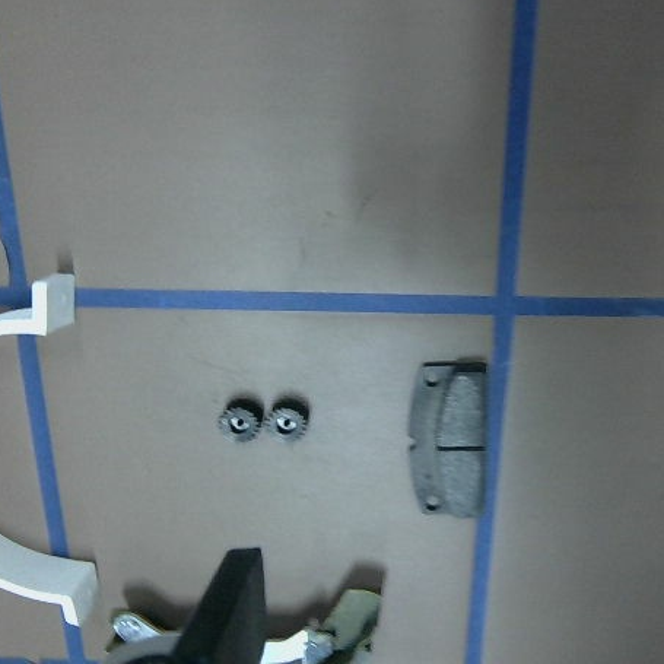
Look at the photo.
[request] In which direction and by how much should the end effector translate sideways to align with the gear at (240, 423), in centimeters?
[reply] 10.5 cm to the left
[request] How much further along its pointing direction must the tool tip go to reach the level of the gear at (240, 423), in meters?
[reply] about 0.193 m
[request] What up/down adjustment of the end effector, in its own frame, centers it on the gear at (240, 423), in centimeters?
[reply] 2.1 cm down
